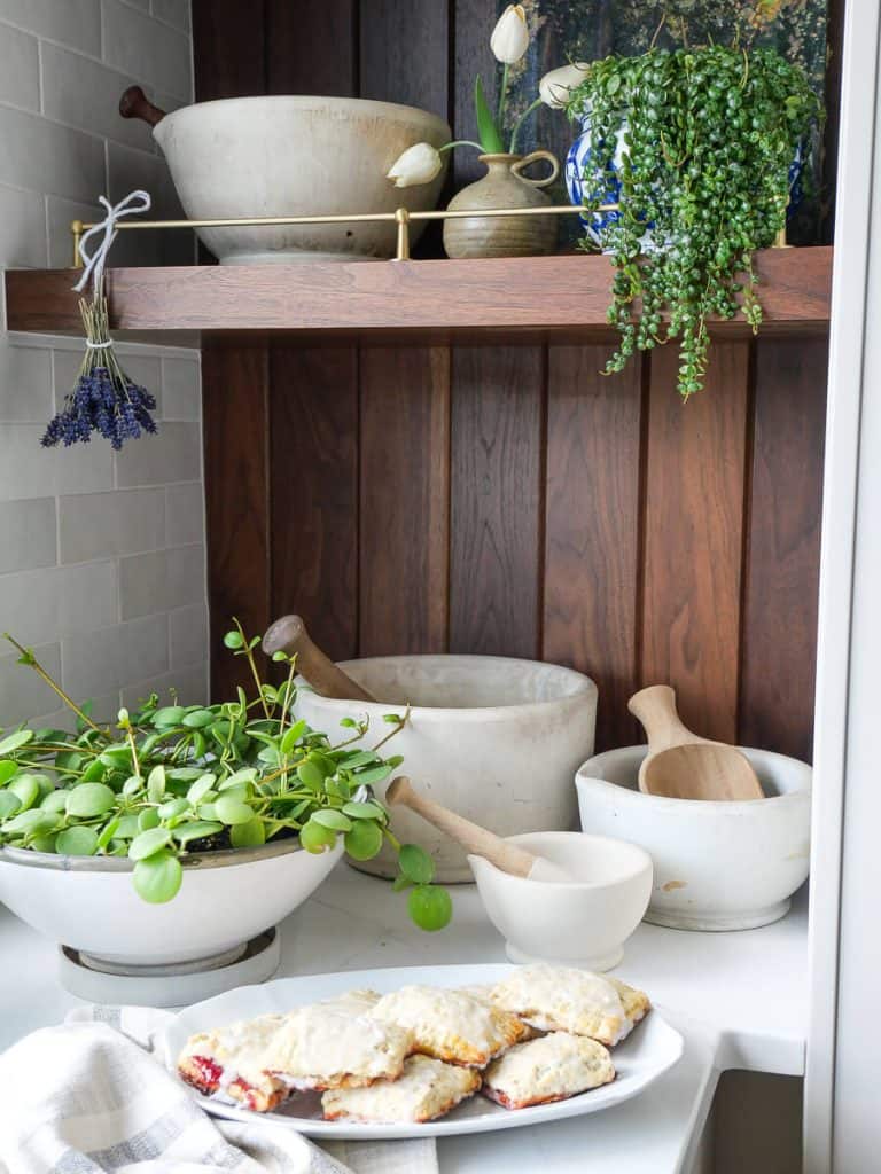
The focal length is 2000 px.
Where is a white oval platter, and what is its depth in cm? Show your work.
Pixel: (467, 1117)
Edges: (163, 1035), (661, 1074)
Size in the image = sqrt((661 - 163)**2 + (1074 - 1035)**2) = 500 px
Actual size ~ 34.2 cm
Depth = focal length * actual size / size in the image = 2000 * 34.2 / 500 = 136.8 cm
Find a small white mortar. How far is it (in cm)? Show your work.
Pixel: (707, 839)
Edges: (578, 797), (805, 873)
Size in the image = sqrt((805 - 578)**2 + (873 - 797)**2) = 239 px
Actual size ~ 19.1 cm
Depth = focal length * actual size / size in the image = 2000 * 19.1 / 239 = 159.8 cm
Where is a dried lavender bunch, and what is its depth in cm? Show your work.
Pixel: (101, 391)
Edges: (100, 290), (114, 447)
Size in the image = sqrt((114 - 100)**2 + (447 - 290)**2) = 158 px
Actual size ~ 13.4 cm
Depth = focal length * actual size / size in the image = 2000 * 13.4 / 158 = 169.6 cm
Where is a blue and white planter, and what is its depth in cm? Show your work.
Pixel: (615, 186)
Edges: (568, 184), (800, 188)
Size in the image = sqrt((800 - 568)**2 + (188 - 184)**2) = 232 px
Actual size ~ 18.4 cm
Depth = focal length * actual size / size in the image = 2000 * 18.4 / 232 = 158.6 cm
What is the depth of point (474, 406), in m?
1.921
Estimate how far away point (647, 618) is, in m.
1.883
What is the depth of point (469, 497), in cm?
193.6
